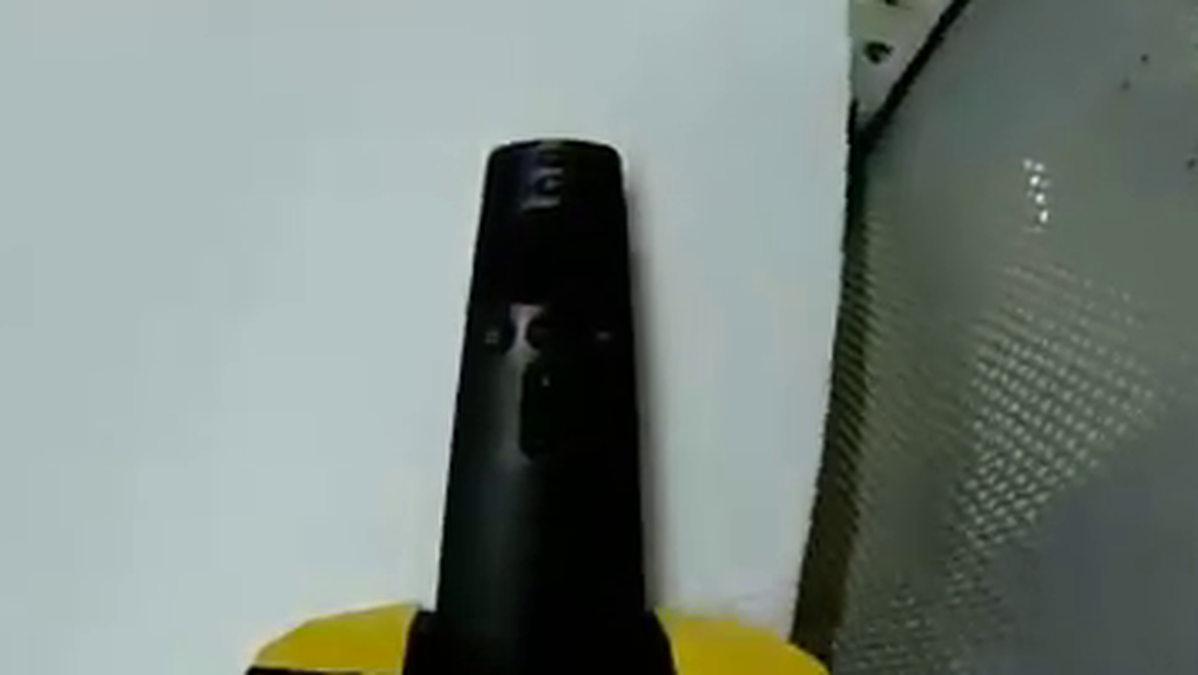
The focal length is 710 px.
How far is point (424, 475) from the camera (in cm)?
14.9
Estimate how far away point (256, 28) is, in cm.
28.3
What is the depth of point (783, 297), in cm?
17.4
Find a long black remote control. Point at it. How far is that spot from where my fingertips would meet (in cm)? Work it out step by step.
Where the fingertips would meet: pixel (533, 528), depth ≈ 12.4 cm
Long black remote control: pixel (535, 643), depth ≈ 10.1 cm
Ahead = object depth - fingertip depth = 10.1 - 12.4 = -2.3 cm
Right of the fingertips ≈ 0.1 cm
Down from the fingertips ≈ 1.1 cm
Straight-line distance = √(ahead² + right² + down²) = √((-2.3)² + 0.1² + 1.1²) = 2.6 cm
